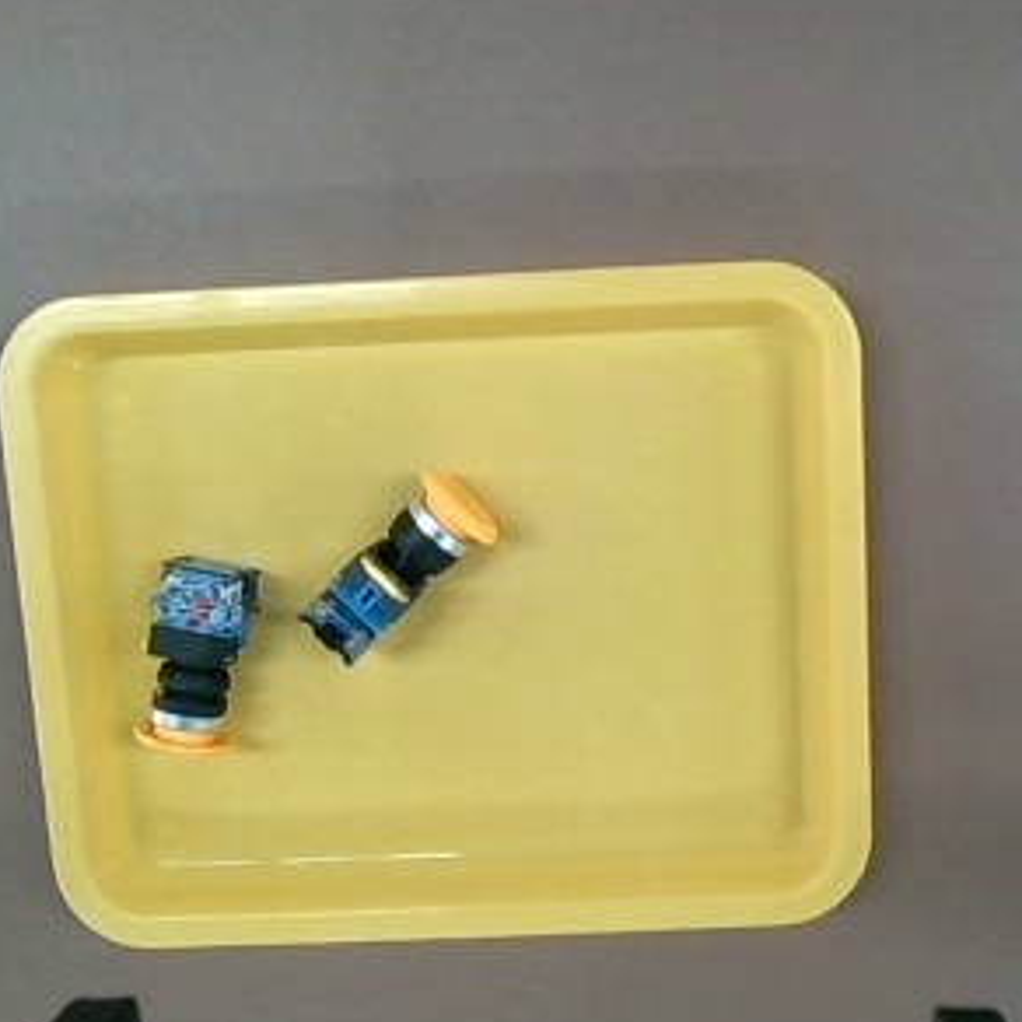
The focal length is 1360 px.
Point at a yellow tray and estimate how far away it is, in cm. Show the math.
Pixel: (670, 614)
Opposite edges: (25, 626), (865, 589)
Apparent size = sqrt((865 - 25)^2 + (626 - 589)^2) = 841 px
Actual size ≈ 33.2 cm
Distance = focal length * actual size / apparent size = 1360 * 33.2 / 841 = 53.7 cm
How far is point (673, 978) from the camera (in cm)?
58.1
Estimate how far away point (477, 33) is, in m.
0.52
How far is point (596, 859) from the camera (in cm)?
57.3
